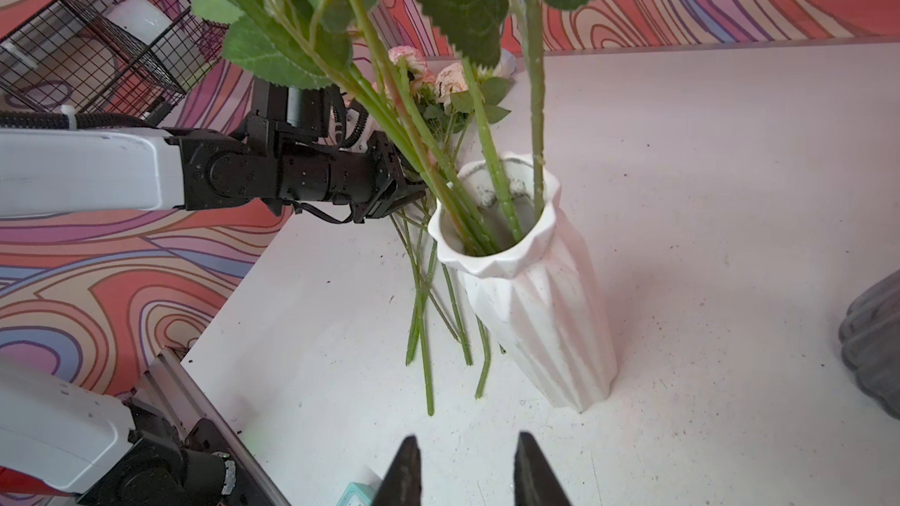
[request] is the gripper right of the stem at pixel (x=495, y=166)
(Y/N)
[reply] N
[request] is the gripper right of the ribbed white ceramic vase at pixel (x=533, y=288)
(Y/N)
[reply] N
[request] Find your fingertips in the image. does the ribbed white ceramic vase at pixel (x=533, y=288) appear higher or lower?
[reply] higher
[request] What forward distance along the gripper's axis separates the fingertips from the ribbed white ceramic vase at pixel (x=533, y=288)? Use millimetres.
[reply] 101 mm
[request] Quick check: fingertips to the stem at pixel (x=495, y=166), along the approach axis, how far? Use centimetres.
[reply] 13.7 cm
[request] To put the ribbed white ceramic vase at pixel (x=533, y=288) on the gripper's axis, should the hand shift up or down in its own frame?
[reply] down
